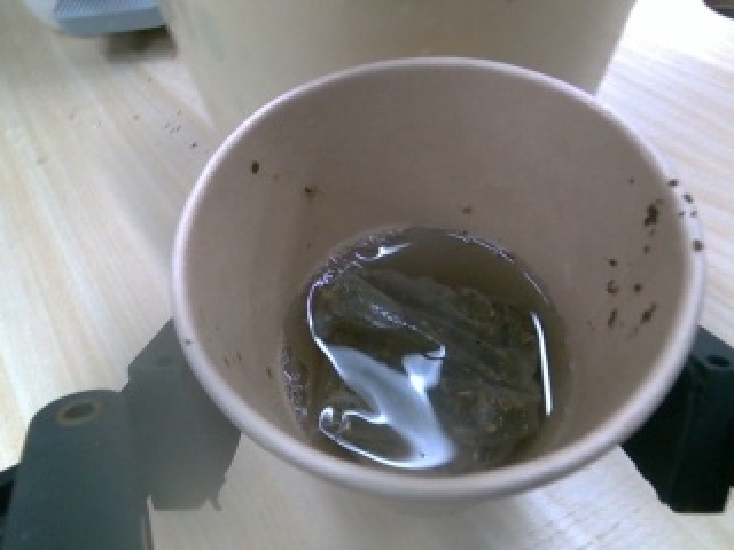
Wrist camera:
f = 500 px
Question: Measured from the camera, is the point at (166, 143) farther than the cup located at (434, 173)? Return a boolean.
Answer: true

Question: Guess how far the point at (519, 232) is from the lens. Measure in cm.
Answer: 10.6

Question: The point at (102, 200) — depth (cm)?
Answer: 22.6

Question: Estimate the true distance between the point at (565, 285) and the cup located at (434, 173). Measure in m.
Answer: 0.035

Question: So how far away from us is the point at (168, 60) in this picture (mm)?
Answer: 287

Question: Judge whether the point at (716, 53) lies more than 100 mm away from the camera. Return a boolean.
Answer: true

